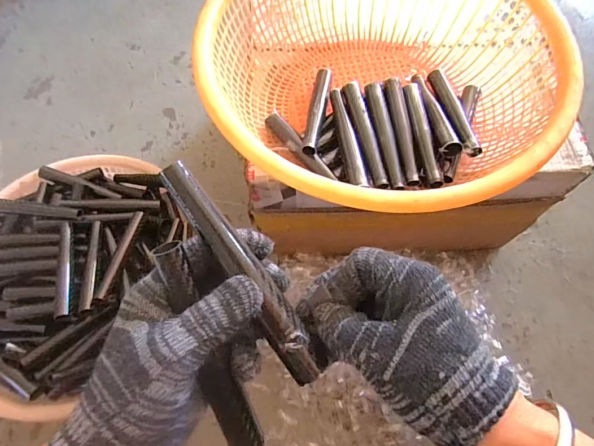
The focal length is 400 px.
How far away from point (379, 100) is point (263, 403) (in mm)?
497

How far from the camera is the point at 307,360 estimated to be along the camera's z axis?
9.29 inches

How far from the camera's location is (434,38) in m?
0.555

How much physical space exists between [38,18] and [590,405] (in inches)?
56.17

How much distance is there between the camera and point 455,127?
1.513 feet

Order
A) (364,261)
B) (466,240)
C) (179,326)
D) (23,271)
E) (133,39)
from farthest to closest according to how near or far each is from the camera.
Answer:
(133,39)
(466,240)
(23,271)
(364,261)
(179,326)

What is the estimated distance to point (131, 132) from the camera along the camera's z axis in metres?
0.870

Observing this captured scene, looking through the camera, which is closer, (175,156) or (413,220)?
(413,220)

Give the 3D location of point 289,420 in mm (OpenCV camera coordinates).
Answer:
(-10, 311, 650)

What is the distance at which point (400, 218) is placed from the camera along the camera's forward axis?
2.281 feet

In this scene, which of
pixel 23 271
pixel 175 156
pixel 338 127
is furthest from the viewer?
pixel 175 156

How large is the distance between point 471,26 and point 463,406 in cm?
50.2

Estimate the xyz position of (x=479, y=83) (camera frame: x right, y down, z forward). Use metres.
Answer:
(0.250, -0.192, 0.524)

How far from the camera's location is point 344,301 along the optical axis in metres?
0.245

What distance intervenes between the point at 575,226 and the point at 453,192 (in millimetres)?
589

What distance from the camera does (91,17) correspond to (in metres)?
0.994

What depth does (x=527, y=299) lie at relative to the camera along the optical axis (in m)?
0.718

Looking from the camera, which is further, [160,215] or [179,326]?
[160,215]

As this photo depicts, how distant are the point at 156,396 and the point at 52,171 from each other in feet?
2.053

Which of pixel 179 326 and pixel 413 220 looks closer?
pixel 179 326

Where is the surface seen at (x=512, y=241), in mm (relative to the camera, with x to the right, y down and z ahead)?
(416, 35, 754)

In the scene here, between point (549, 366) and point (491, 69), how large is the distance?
51.2cm

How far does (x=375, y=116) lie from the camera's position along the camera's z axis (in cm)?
47.5
